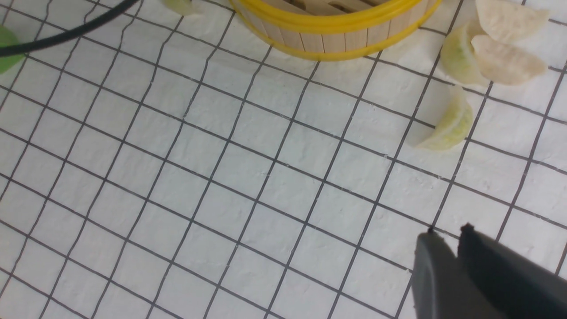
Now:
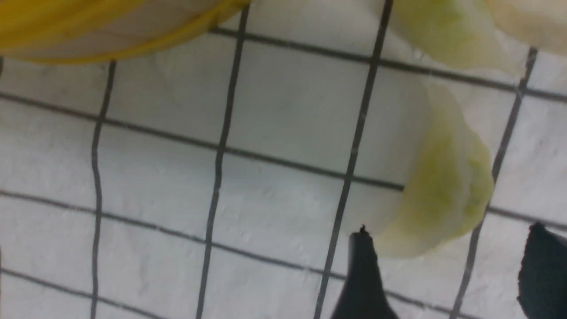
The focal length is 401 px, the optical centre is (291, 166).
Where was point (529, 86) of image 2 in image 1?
[489, 93]
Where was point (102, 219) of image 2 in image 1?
[293, 122]
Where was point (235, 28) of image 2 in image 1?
[375, 57]
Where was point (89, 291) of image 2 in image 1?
[273, 157]
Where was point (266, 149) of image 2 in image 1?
[378, 102]
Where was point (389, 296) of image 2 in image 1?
[422, 171]
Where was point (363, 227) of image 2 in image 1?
[415, 141]
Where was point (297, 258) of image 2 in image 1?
[382, 151]
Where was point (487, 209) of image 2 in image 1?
[469, 139]
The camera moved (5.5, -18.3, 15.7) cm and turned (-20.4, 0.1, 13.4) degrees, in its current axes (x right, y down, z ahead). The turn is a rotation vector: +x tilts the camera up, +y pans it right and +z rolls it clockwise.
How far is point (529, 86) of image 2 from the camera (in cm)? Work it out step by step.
Match in image 1: (489, 93)
Lens distortion: small
Without the rotation = (489, 93) rotated by (20.4, -0.1, -13.4) degrees = (477, -126)
Shift in y = -126 - 86 = -212 px
Pixels from centre = -126 - 166 = -292 px
Depth = (focal length * move down - pixels from centre * move ahead) / shift = (401 * (-18.3) - (-292) * 15.7) / (-212) = (-7338.3 - (-4584.4)) / (-212) = -2753.9 / (-212) = 13.0 cm
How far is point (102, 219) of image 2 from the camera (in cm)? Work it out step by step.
Match in image 1: (293, 122)
Lens distortion: small
Without the rotation = (293, 122) rotated by (20.4, -0.1, -13.4) degrees = (263, -33)
Shift in y = -33 - 219 = -252 px
Pixels from centre = -33 - 166 = -199 px
Depth = (focal length * move down - pixels from centre * move ahead) / shift = (401 * (-18.3) - (-199) * 15.7) / (-252) = (-7338.3 - (-3124.3)) / (-252) = -4214 / (-252) = 16.7 cm
